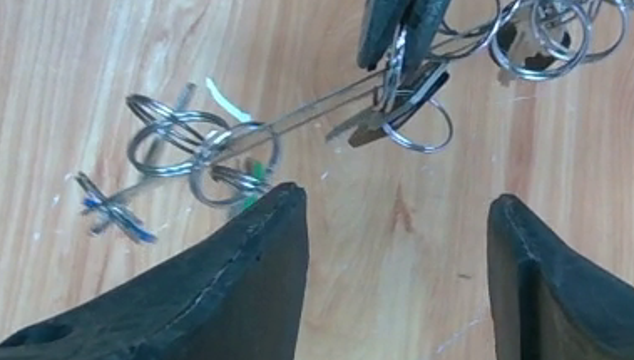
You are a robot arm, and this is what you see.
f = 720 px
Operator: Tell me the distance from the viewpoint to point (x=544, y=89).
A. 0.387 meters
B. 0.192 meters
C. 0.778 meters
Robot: A
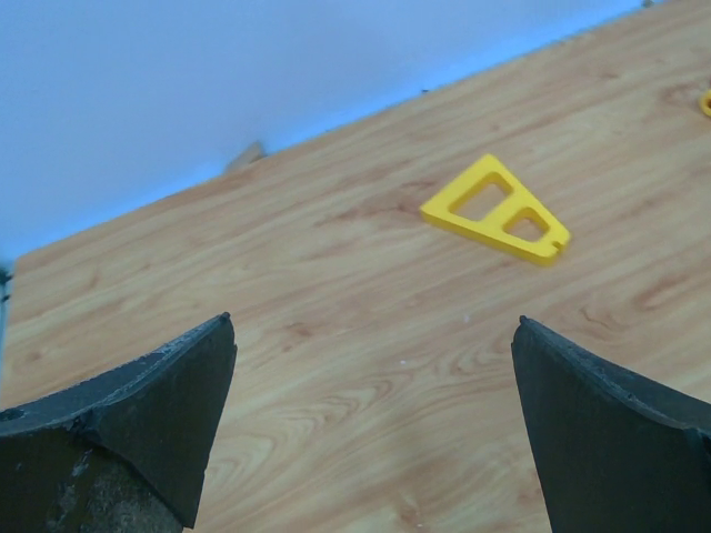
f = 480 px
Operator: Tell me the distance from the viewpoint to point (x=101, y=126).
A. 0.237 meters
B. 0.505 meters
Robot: B
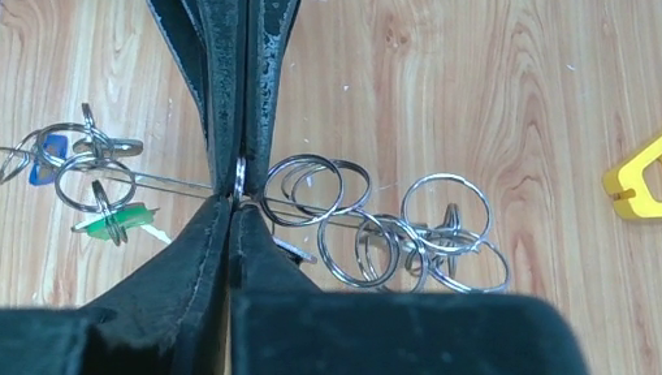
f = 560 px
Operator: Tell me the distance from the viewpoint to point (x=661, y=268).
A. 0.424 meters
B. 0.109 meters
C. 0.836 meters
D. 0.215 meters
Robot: A
